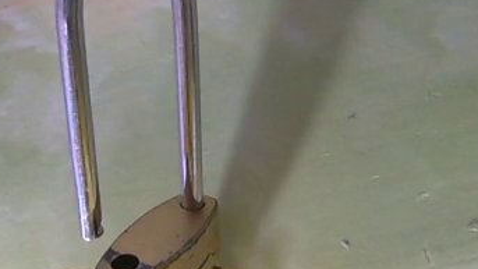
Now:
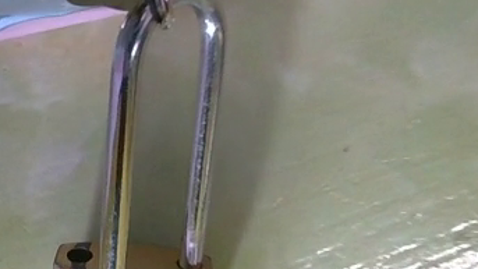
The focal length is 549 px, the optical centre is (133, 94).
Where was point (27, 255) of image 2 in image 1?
[40, 182]
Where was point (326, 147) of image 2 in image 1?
[331, 112]
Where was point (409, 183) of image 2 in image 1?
[419, 159]
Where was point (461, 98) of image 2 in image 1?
out of view
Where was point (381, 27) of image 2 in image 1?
out of view
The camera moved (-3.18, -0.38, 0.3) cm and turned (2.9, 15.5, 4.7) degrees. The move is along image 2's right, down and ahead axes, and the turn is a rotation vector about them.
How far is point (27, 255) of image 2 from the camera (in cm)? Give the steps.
Same point in image 1: (40, 182)
Lens distortion: small
Without the rotation = (40, 182) rotated by (-2.9, -15.5, -4.7) degrees = (-116, 235)
Parallax in x = -116 − 27 = -143 px
Pixels from centre = -116 − 133 = -249 px
Depth = (focal length × move right − pixels from centre × move ahead) ÷ parallax = (549 × (-3.18) − (-249) × 0.3) ÷ (-143) = (-1745.82 − (-74.7)) ÷ (-143) = -1671.12 ÷ (-143) = 11.7 cm
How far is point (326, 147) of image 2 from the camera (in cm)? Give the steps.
Same point in image 1: (331, 112)
Lens distortion: small
Without the rotation = (331, 112) rotated by (-2.9, -15.5, -4.7) degrees = (177, 129)
Parallax in x = 177 − 326 = -149 px
Pixels from centre = 177 − 133 = 44 px
Depth = (focal length × move right − pixels from centre × move ahead) ÷ parallax = (549 × (-3.18) − 44 × 0.3) ÷ (-149) = (-1745.82 − 13.2) ÷ (-149) = -1759.02 ÷ (-149) = 11.8 cm
